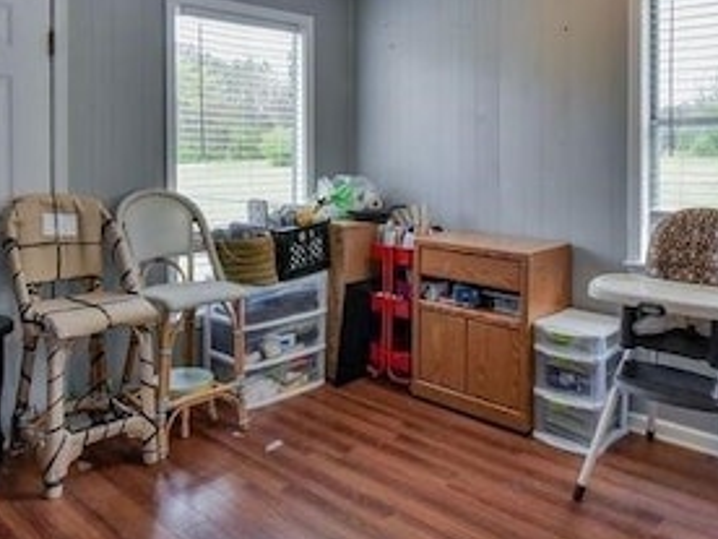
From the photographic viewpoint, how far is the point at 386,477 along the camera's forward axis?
2941 mm

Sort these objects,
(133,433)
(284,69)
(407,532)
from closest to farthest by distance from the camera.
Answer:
(407,532) < (133,433) < (284,69)

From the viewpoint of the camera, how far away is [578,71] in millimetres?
3323

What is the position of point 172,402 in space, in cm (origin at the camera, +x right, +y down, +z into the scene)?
(-79, 54, 319)

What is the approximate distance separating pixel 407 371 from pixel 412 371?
13cm

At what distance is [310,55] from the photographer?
4.12 meters

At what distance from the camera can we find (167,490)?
2.85 meters

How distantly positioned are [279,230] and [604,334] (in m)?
1.64

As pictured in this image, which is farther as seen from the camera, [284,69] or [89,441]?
[284,69]

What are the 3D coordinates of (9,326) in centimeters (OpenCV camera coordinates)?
(-130, 19, 275)

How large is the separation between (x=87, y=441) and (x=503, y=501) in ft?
5.32

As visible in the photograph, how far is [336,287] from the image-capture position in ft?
12.9

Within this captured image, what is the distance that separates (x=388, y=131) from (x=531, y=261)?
1456 mm

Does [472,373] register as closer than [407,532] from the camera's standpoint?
No

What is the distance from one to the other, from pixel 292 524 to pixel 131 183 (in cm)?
178

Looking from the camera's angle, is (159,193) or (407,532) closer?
(407,532)

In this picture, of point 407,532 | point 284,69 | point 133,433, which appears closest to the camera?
point 407,532

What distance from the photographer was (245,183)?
3968 mm

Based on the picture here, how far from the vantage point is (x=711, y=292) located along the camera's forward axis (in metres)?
2.42

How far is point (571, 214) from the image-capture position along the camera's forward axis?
11.4 ft

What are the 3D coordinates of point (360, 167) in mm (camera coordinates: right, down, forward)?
(16, -677, 4516)

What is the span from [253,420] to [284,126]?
5.49 feet

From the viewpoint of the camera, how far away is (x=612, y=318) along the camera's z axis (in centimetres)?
332
